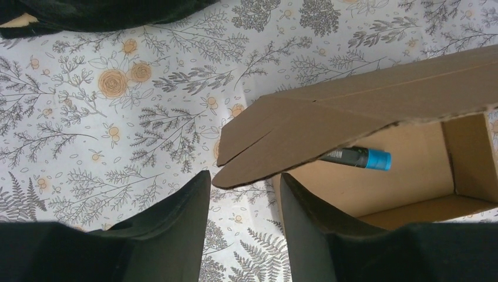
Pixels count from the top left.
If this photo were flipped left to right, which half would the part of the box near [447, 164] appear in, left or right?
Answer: left
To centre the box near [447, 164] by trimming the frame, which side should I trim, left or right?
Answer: left
